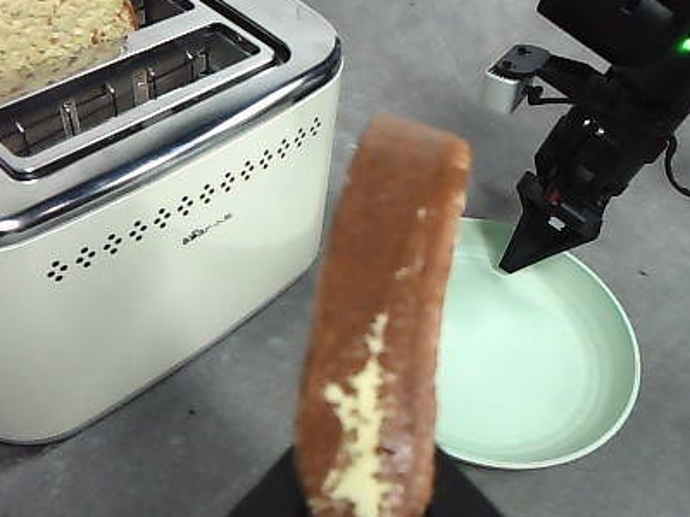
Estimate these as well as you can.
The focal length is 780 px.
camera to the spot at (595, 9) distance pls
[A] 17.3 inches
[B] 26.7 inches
A
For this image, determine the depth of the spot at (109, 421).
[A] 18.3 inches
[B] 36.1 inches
A
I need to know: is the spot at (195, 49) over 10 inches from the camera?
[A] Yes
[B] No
A
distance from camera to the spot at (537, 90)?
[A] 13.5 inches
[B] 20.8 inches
B
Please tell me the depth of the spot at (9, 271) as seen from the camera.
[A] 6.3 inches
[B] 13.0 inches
B
